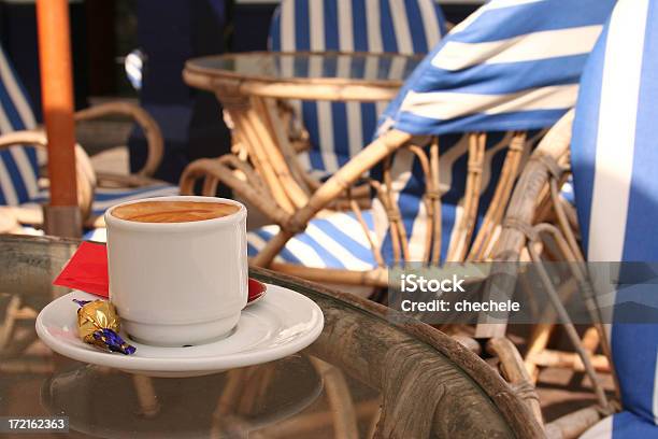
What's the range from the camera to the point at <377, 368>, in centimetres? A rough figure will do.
76 centimetres
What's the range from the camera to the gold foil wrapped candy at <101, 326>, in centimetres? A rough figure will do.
68 centimetres
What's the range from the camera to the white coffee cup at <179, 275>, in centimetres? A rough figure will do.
67 centimetres
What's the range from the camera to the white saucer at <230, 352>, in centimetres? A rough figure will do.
69 centimetres
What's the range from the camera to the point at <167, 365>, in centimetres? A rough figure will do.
66 centimetres
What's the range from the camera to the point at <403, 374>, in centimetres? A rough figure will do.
75 centimetres
